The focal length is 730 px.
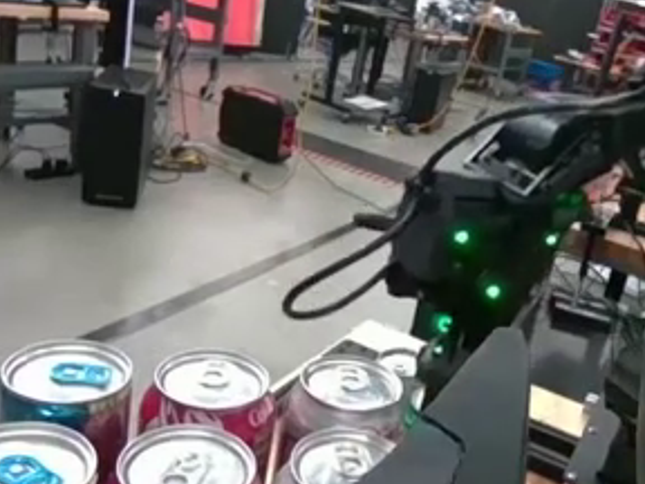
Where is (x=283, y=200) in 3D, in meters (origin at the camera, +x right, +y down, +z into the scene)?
(-0.192, -0.228, 4.079)

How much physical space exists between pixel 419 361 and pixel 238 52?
554.3cm

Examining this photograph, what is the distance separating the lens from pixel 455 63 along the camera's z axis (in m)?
5.549

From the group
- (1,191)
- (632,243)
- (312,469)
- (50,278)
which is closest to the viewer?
(312,469)

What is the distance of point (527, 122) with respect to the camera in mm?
515

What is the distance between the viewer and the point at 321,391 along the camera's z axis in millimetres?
378

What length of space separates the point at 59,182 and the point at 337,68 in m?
2.549

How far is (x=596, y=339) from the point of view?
277.2cm

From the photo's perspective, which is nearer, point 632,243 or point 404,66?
point 632,243

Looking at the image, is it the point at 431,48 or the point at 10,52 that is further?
the point at 431,48

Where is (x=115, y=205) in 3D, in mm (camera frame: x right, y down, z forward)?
(-948, -176, 3666)

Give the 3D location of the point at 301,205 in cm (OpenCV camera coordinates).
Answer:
(-9.6, -20.4, 408.7)

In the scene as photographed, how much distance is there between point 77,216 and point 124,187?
28.0 cm

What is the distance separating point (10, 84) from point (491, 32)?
3418mm

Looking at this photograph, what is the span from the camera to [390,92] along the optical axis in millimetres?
5859

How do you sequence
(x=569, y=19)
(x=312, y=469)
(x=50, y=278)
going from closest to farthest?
(x=312, y=469), (x=50, y=278), (x=569, y=19)

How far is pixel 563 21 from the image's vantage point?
17.146 feet

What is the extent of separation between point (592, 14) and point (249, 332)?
386.1 centimetres

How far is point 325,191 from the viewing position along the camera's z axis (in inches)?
171.89

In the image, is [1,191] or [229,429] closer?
[229,429]

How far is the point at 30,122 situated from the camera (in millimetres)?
3863

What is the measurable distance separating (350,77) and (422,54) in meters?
0.645

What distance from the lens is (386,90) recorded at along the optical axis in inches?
230.72
